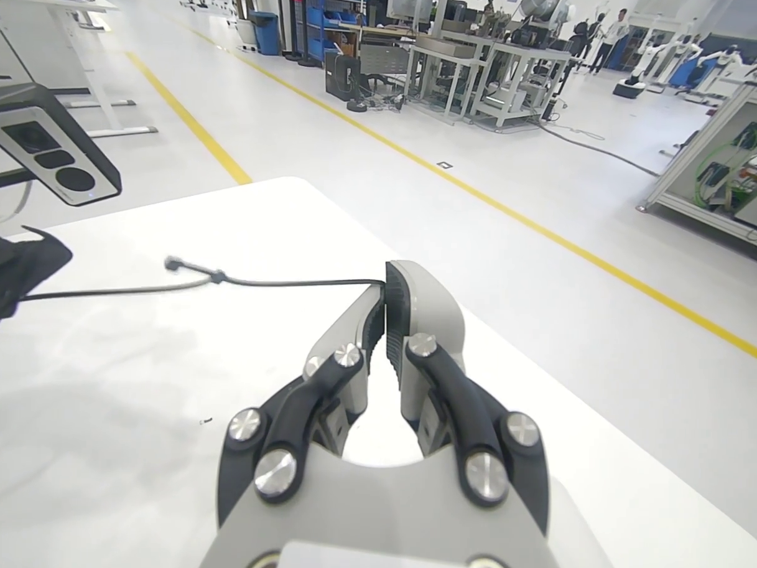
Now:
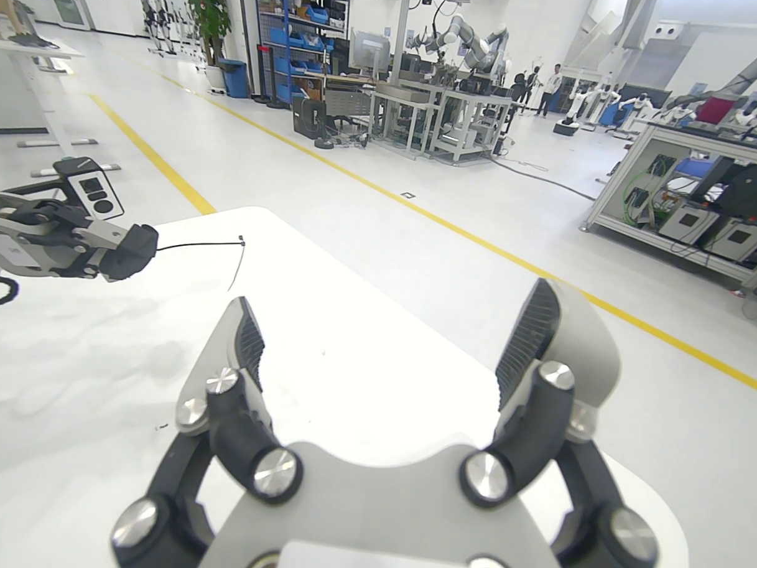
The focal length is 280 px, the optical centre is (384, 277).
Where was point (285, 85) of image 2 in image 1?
[317, 40]
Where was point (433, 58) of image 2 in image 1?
[482, 4]
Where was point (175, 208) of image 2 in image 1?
[211, 176]
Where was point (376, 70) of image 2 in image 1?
[417, 20]
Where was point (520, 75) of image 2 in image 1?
[583, 24]
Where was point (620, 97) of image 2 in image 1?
[701, 51]
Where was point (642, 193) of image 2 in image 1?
[721, 169]
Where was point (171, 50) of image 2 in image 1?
[202, 3]
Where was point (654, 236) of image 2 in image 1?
[727, 220]
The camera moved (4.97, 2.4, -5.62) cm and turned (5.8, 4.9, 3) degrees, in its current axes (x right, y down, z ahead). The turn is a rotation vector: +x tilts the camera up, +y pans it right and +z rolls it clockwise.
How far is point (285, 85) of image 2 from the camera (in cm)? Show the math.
In image 1: (317, 40)
Lens distortion: small
Corrected for the turn = (317, 40) rotated by (-5.8, -4.9, -3) degrees = (286, 84)
Disparity in x = 286 − 285 = 1 px, too small to triangulate
Depth by eye ≈ 471.1 cm
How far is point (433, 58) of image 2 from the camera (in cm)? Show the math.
In image 1: (482, 4)
Lens distortion: small
Corrected for the turn = (482, 4) rotated by (-5.8, -4.9, -3) degrees = (437, 56)
Disparity in x = 437 − 433 = 4 px, too small to triangulate
Depth by eye ≈ 408.5 cm
